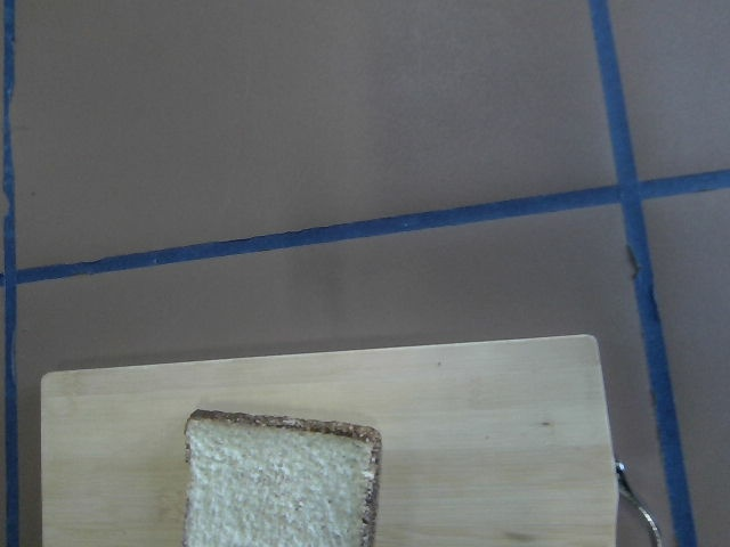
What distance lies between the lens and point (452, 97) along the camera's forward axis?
31.4 cm

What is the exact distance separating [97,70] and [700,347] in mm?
418

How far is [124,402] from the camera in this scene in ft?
1.057

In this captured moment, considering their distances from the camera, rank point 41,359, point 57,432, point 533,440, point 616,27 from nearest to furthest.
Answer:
1. point 533,440
2. point 616,27
3. point 57,432
4. point 41,359

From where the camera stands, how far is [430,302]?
30.4cm

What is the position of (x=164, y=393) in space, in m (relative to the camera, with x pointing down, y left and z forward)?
(0.074, 0.121, 0.318)

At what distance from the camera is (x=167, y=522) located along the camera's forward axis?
308 mm

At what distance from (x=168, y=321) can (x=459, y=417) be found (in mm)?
191

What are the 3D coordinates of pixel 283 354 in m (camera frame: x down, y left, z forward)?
(0.051, 0.050, 0.320)

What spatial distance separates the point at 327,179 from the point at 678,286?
0.672ft

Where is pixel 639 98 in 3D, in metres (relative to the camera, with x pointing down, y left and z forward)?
(-0.096, -0.151, 0.292)

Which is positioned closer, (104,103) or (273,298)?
(273,298)

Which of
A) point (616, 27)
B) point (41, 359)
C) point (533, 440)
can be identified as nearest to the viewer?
point (533, 440)

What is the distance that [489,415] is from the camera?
0.913 feet

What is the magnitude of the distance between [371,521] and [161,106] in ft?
0.959

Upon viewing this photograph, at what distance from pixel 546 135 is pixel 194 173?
8.69 inches

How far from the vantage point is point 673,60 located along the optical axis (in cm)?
29.0

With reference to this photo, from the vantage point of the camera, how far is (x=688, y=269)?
0.278 meters

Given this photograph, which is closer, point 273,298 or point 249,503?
point 249,503

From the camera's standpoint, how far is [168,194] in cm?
34.9

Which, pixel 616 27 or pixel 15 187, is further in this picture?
pixel 15 187

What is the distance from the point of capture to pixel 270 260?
32.8 centimetres

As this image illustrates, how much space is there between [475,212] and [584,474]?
0.150 meters
